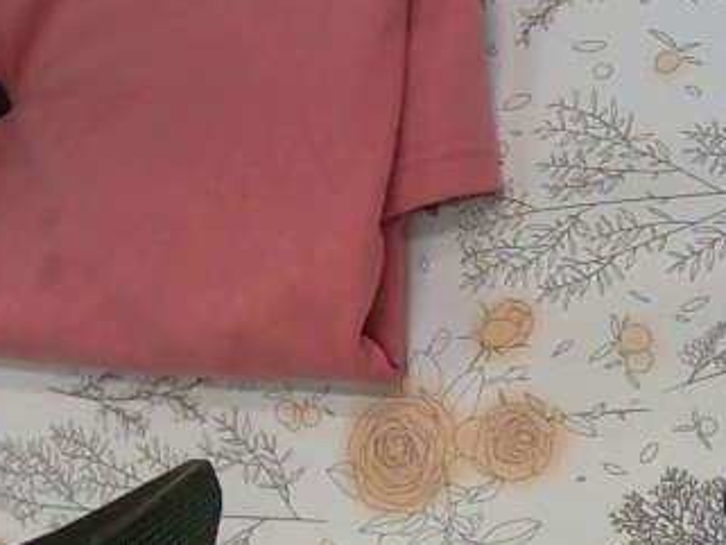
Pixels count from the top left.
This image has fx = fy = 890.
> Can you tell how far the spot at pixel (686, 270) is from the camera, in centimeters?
About 28.0 centimeters.
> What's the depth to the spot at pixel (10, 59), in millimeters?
About 397 millimeters.
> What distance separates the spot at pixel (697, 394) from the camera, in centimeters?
About 26.7 centimeters.
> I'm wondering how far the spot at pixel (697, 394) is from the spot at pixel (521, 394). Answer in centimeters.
About 5.8 centimeters.
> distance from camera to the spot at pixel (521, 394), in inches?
About 11.5 inches.
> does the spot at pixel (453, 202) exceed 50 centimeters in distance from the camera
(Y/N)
N.
